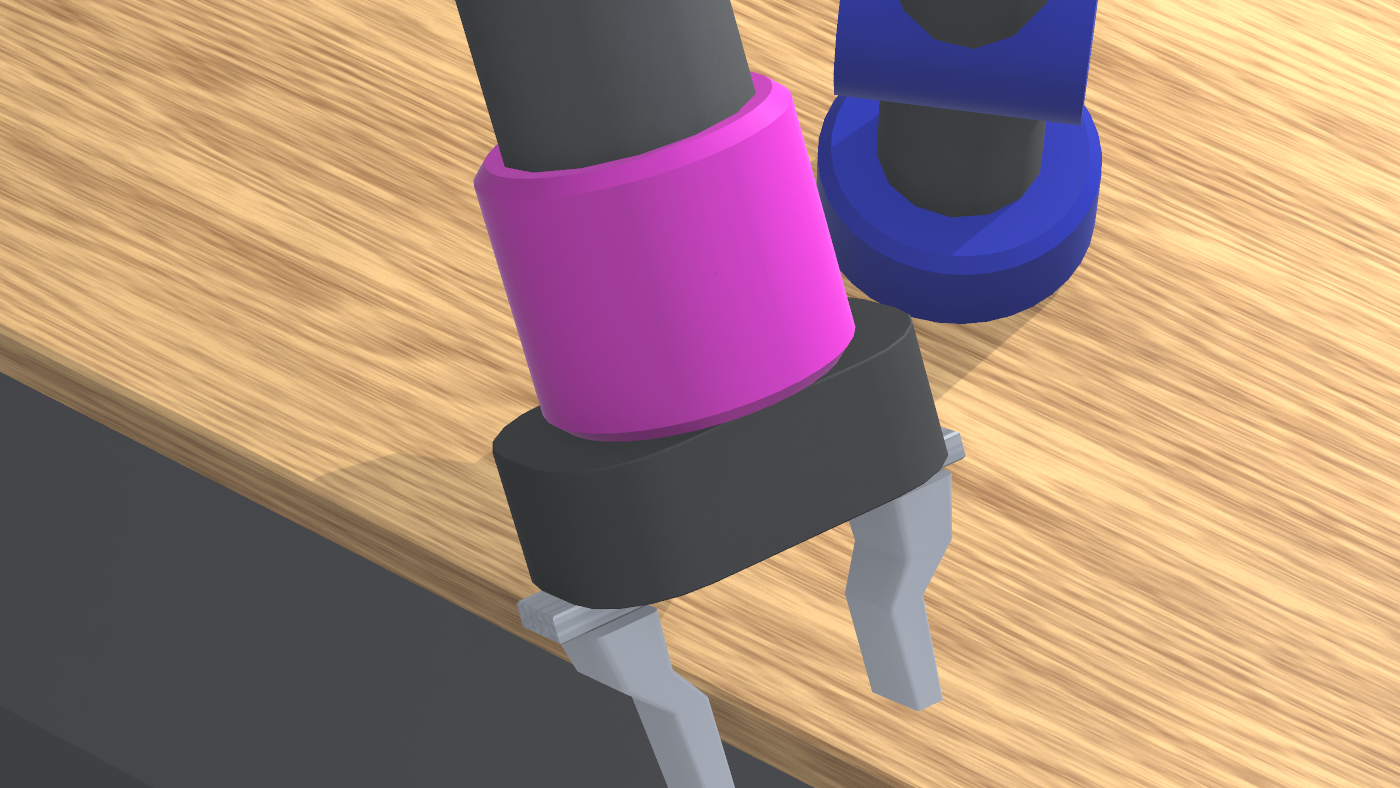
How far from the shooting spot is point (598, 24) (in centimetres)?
76.3

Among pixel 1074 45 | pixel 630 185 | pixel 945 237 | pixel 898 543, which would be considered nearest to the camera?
pixel 630 185

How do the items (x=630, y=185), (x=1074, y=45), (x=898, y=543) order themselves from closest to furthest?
(x=630, y=185) → (x=898, y=543) → (x=1074, y=45)

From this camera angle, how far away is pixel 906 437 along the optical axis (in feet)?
2.640

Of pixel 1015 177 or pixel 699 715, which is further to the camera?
pixel 1015 177

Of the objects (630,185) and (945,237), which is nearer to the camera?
(630,185)

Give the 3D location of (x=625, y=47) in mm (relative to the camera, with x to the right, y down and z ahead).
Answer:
(-14, -63, 766)

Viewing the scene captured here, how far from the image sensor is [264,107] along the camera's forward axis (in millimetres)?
1316

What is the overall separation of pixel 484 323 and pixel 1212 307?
0.726ft

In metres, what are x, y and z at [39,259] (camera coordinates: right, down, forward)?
(-0.203, -0.041, 1.286)

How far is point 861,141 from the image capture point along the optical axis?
1.264 metres

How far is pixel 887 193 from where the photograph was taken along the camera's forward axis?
125.4cm

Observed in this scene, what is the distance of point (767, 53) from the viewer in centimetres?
132.5

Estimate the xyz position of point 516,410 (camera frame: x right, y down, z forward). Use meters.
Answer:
(-0.055, 0.005, 1.256)

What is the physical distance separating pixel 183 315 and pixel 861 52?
0.775ft

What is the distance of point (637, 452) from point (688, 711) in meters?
0.059

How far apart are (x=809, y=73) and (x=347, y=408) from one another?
0.613 ft

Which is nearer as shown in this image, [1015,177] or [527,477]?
[527,477]

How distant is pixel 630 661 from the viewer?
2.625ft

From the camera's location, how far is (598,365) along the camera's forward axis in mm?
782

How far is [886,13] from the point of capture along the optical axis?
3.840 ft

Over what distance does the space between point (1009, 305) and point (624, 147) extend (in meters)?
0.503

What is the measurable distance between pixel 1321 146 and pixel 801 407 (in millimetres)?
548
